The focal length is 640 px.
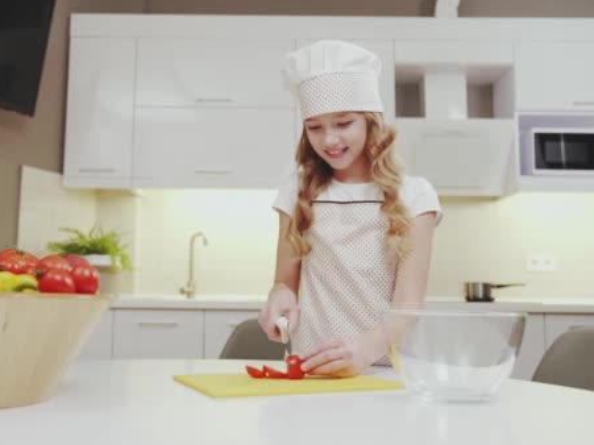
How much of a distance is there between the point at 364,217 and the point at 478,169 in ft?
5.69

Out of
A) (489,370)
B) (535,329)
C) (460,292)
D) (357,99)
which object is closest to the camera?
(489,370)

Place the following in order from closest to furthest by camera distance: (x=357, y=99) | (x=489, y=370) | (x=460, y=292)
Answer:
(x=489, y=370) → (x=357, y=99) → (x=460, y=292)

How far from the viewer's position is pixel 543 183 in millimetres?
2984

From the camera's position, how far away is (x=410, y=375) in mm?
793

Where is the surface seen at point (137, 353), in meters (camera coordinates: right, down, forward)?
(-0.67, 0.55, 2.66)

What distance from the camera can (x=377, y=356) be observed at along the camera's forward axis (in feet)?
3.44

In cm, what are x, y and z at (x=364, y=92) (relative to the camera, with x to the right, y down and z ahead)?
(14, -28, 139)

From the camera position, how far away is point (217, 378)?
928 mm

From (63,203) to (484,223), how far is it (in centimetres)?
210

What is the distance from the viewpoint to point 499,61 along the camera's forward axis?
310cm

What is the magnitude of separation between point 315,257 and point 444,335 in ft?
2.64

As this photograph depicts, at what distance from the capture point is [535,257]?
3.30 meters

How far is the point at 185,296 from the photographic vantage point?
10.4 ft

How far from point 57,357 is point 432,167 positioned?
2.52m

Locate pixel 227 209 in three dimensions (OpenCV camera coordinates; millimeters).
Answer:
(-363, -65, 3309)

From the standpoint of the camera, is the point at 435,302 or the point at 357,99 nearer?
the point at 357,99

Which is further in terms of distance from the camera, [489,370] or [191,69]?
[191,69]

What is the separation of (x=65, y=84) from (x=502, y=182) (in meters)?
2.17

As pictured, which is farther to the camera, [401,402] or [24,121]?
[24,121]

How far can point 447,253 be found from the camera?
330 cm

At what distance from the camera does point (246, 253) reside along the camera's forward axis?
3.31m

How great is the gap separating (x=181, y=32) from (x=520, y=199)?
1.90m
